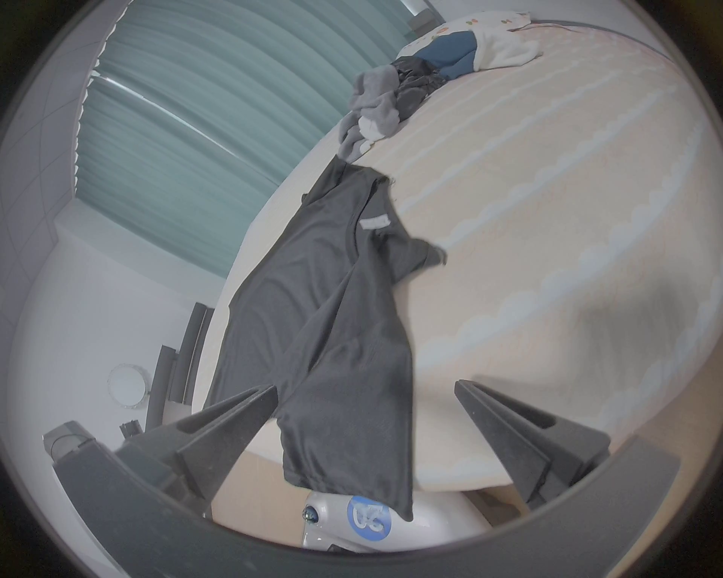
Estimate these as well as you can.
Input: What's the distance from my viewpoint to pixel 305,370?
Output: About 0.186 metres from the camera.
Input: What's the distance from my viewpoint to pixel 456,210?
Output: About 0.153 metres from the camera.
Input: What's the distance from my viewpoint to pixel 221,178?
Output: About 1.359 metres from the camera.
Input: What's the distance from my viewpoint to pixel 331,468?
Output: About 0.125 metres from the camera.
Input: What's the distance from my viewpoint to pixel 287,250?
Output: About 0.388 metres from the camera.
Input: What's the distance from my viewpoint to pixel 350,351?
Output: About 0.158 metres from the camera.
